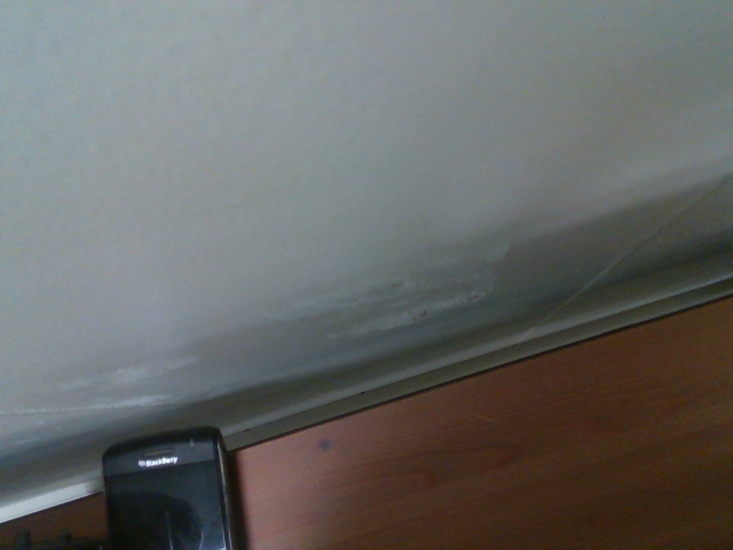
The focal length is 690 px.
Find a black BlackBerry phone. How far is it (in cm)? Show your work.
Pixel: (170, 490)
Edge pixels: (105, 499), (226, 487)
Apparent span = √((226 - 105)² + (499 - 487)²) = 122 px
Physical span ≈ 5.5 cm
Depth = focal length · physical span / apparent span = 690 · 5.5 / 122 = 31.1 cm
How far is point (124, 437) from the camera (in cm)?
33.8
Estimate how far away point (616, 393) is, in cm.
31.6
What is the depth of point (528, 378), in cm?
32.1
